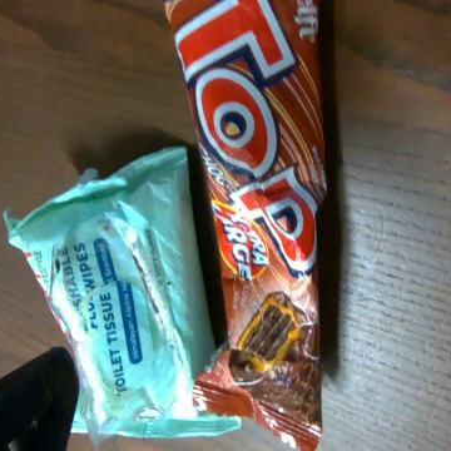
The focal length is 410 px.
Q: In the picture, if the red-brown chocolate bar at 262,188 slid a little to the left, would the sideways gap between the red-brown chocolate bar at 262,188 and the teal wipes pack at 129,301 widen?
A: no
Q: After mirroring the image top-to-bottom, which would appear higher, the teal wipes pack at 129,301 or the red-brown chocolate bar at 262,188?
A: the teal wipes pack
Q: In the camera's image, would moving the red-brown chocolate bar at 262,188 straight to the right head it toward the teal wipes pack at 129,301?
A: no
